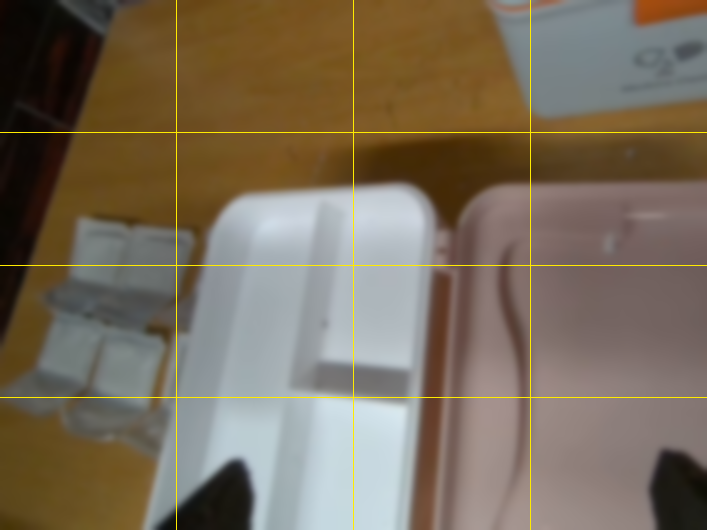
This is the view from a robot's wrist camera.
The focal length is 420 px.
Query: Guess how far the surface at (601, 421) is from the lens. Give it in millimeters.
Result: 185 mm
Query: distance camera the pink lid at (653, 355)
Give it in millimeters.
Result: 181 mm
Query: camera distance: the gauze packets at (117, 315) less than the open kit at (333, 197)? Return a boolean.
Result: False
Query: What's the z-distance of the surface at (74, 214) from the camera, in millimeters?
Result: 647 mm
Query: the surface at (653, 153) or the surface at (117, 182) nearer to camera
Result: The surface at (653, 153)
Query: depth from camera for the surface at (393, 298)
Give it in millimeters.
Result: 246 mm
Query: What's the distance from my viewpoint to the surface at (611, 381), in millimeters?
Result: 187 mm
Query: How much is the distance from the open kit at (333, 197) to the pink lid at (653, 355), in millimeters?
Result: 189 mm
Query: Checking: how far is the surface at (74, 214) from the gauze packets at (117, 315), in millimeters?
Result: 202 mm
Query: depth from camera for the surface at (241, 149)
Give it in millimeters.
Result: 512 mm
